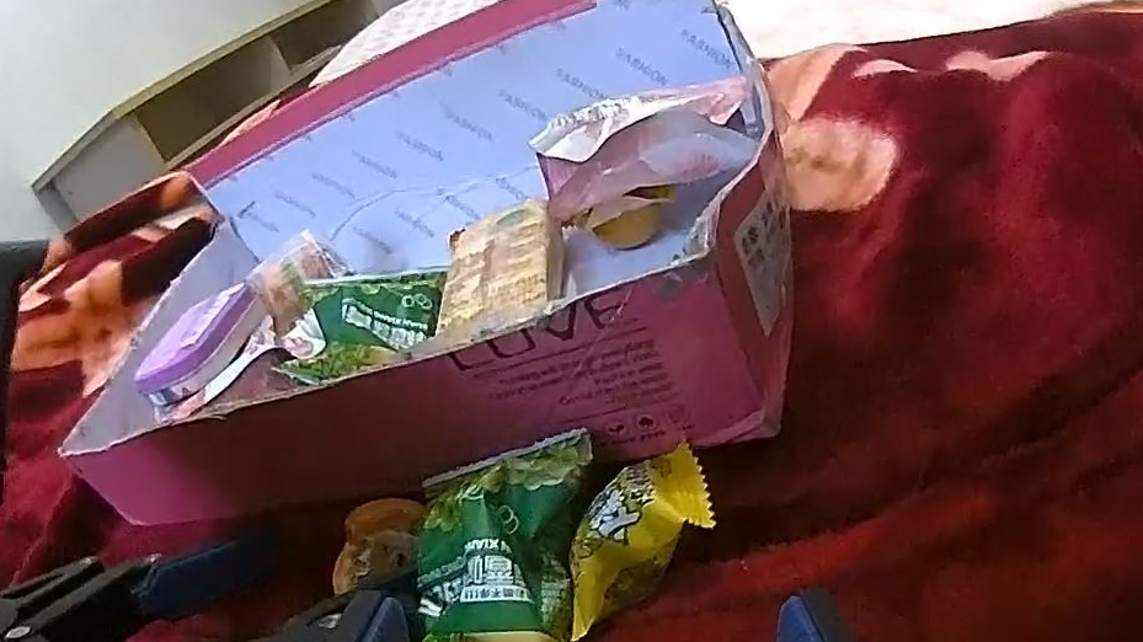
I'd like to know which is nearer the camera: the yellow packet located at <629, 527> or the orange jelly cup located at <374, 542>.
The yellow packet.
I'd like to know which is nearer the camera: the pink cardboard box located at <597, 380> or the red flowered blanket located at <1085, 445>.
The red flowered blanket.
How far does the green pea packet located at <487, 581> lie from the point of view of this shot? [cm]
Roughly 16.0 cm.
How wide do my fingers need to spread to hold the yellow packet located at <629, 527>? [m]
Roughly 0.022 m.
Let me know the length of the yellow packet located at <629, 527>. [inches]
Roughly 1.6 in.
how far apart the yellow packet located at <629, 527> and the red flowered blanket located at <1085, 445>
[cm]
Roughly 9.4 cm.
